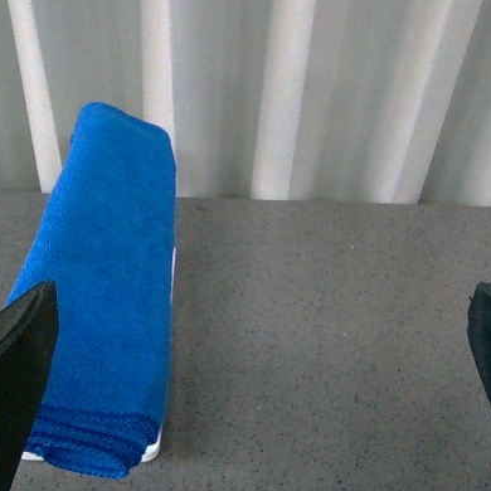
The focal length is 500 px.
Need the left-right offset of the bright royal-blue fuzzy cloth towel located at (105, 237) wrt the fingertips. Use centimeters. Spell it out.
Eight centimetres to the left
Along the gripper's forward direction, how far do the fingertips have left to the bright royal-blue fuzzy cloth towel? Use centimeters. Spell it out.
Twenty centimetres
